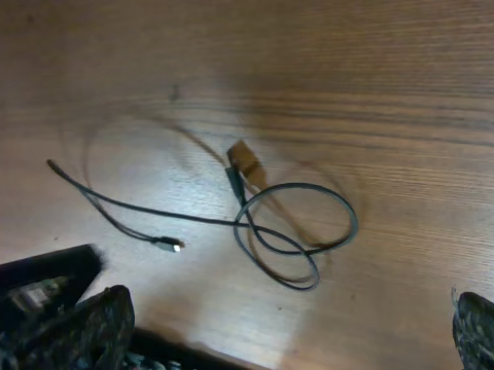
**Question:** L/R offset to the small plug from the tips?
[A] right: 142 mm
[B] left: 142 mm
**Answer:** [B] left: 142 mm

